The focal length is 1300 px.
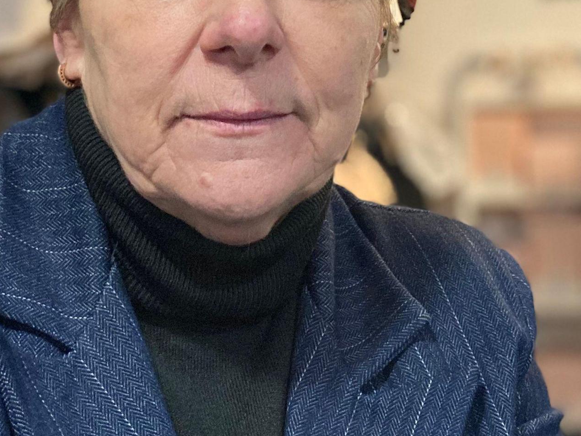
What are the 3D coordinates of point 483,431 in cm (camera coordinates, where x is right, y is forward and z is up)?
(14, 99, -16)

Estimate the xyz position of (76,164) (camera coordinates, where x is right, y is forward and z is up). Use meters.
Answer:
(-0.16, 0.98, 0.04)

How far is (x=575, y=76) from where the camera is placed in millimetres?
4795

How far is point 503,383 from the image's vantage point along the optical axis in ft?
3.29

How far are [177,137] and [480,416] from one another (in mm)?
336

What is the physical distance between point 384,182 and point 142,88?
2321mm

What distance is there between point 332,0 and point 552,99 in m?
3.98

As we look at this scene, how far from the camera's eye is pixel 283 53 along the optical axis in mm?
805

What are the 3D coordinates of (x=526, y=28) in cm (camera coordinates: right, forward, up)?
(94, 514, 75)

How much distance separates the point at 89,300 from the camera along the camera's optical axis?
922 mm

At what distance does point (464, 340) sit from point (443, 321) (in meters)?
0.02

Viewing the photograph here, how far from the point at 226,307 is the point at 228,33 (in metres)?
0.24

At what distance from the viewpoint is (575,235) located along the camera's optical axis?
469 centimetres

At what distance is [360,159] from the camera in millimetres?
3063

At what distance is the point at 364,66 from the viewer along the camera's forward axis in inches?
33.2

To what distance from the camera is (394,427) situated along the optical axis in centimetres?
97

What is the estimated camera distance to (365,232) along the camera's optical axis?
1.06 metres

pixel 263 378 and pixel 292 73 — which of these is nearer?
pixel 292 73

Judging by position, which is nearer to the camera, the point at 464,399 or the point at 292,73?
the point at 292,73

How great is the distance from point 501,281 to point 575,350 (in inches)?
152
